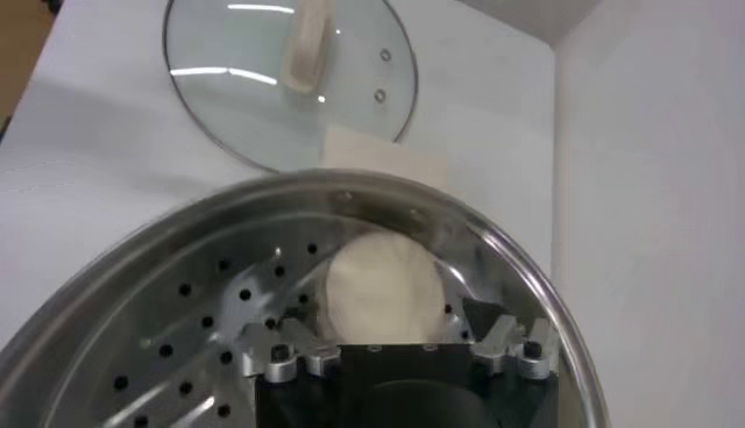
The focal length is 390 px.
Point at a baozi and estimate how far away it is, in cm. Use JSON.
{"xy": [381, 286], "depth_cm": 22.5}
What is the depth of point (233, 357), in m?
0.222
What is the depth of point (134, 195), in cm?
35.7
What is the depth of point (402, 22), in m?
0.504
